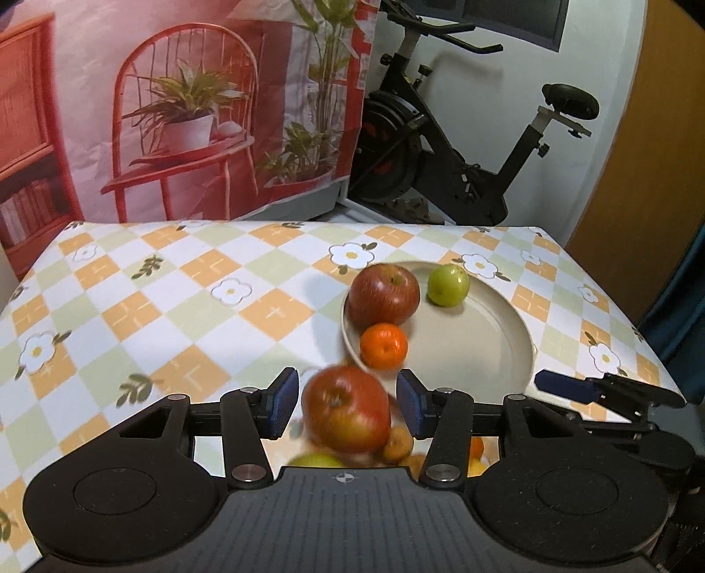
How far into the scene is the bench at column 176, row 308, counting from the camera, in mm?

307 mm

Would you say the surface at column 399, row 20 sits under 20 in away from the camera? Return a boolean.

false

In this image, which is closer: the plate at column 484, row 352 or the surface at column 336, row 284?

the plate at column 484, row 352

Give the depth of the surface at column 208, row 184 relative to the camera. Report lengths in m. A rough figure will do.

0.81 m

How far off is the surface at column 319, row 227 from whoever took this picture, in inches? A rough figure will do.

18 in

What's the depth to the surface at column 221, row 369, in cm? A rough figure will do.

27 cm

